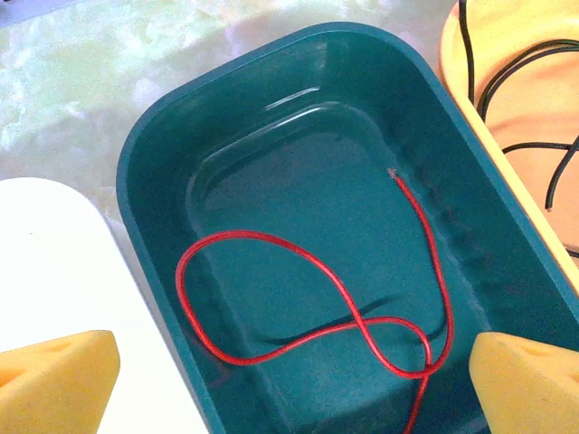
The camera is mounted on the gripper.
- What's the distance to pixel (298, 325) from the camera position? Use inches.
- Maybe 8.5 inches.
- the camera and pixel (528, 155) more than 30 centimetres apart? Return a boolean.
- false
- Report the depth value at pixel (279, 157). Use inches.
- That's 9.1 inches.
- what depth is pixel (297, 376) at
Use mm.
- 210 millimetres, roughly.
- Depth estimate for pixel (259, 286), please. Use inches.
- Depth: 8.6 inches.
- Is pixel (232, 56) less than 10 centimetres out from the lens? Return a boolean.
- false
